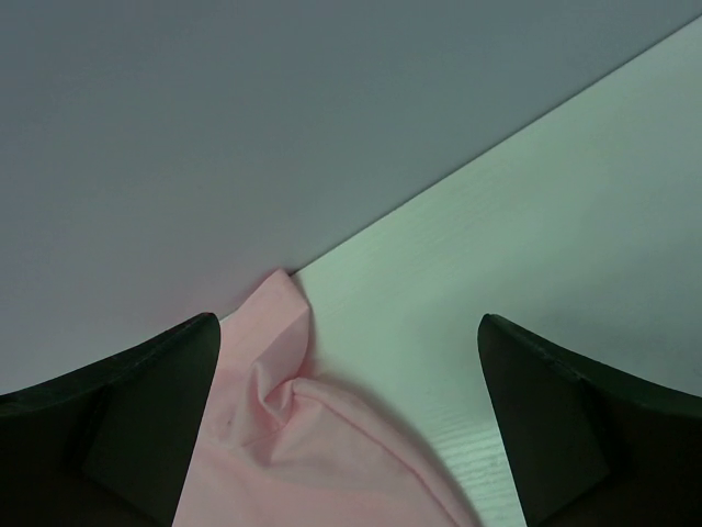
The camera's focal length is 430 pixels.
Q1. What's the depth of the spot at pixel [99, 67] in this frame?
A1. About 13.2 centimetres from the camera.

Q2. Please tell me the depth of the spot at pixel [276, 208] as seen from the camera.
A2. Roughly 23.8 centimetres.

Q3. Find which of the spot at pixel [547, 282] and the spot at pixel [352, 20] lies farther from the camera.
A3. the spot at pixel [547, 282]

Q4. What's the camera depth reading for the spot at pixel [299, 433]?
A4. Roughly 26.8 centimetres.

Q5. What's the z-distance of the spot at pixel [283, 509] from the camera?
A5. Maybe 26.3 centimetres.

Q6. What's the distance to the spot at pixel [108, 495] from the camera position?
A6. 8.3 centimetres from the camera.

